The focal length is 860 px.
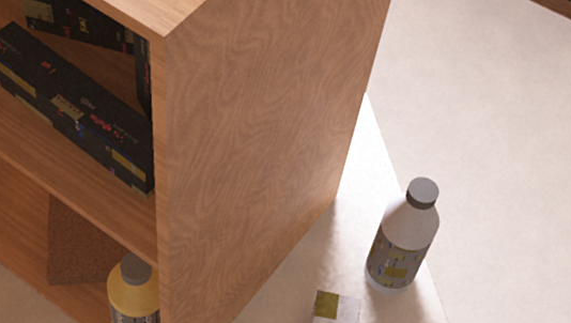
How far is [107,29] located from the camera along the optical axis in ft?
2.476

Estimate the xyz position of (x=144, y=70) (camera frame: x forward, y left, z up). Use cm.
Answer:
(68.6, 11.3, 7.4)

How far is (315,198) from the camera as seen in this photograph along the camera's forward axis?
3.105 feet

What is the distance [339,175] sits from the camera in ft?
3.238

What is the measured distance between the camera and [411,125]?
2331mm

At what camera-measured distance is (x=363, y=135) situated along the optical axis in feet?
3.582

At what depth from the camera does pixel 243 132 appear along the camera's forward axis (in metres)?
0.626

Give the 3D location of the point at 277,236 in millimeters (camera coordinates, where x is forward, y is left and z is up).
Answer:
(891, 8, -78)

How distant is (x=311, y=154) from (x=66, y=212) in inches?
11.83

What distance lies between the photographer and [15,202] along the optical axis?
971mm

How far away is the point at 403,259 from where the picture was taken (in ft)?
2.953

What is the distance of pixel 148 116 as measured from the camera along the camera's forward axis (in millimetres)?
731

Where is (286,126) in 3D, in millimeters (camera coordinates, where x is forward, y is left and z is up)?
(709, 0, 29)
